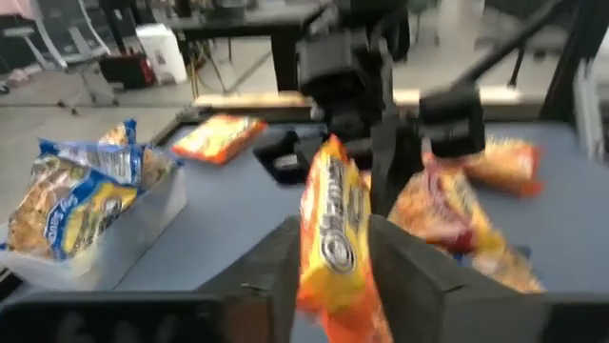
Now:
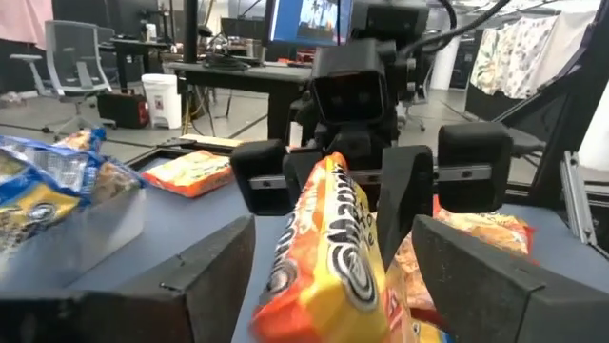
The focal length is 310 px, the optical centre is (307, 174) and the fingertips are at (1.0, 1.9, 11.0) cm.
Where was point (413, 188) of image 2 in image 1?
[401, 154]
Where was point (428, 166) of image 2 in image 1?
[411, 135]
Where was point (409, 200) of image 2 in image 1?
[401, 162]
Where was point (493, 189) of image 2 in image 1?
[474, 142]
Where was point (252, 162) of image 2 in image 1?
[270, 152]
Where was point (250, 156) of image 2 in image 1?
[268, 149]
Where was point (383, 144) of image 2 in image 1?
[375, 115]
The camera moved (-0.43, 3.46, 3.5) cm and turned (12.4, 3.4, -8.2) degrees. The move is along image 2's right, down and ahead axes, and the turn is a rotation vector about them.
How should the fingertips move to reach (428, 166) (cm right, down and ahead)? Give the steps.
Same point in image 1: (411, 135)
Lens distortion: small
Without the rotation = (411, 135) rotated by (-12.4, -3.4, 8.2) degrees = (391, 216)
Disparity in y = 216 - 166 = 50 px
Pixels from centre = 216 - 174 = 42 px
Depth = (focal length * move down - pixels from centre * move ahead) / disparity = (310 * 3.46 - 42 * 3.5) / 50 = (1072.6 - 147) / 50 = 925.6 / 50 = 18.5 cm
Right of the camera = (x - centre x) * depth / focal length = (428 - 307) * 18.5 / 310 = 7.2 cm
Down from the camera = (y - centre y) * depth / focal length = (166 - 174) * 18.5 / 310 = -0.5 cm
Offset = (right, down, depth) - fingertips = (7.2, -0.5, 18.5) - (1.0, 1.9, 11.0) = (6.2, -2.4, 7.5) cm
Would the fingertips close on that exact spot? no
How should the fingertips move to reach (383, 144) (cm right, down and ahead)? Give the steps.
Same point in image 1: (375, 115)
Lens distortion: small
Without the rotation = (375, 115) rotated by (-12.4, -3.4, 8.2) degrees = (358, 192)
Disparity in y = 192 - 144 = 48 px
Pixels from centre = 192 - 174 = 18 px
Depth = (focal length * move down - pixels from centre * move ahead) / disparity = (310 * 3.46 - 18 * 3.5) / 48 = (1072.6 - 63) / 48 = 1009.6 / 48 = 21.0 cm
Right of the camera = (x - centre x) * depth / focal length = (383 - 307) * 21.0 / 310 = 5.1 cm
Down from the camera = (y - centre y) * depth / focal length = (144 - 174) * 21.0 / 310 = -2.0 cm
Offset = (right, down, depth) - fingertips = (5.1, -2.0, 21.0) - (1.0, 1.9, 11.0) = (4.1, -3.9, 10.0) cm
Would the fingertips close on that exact spot? no
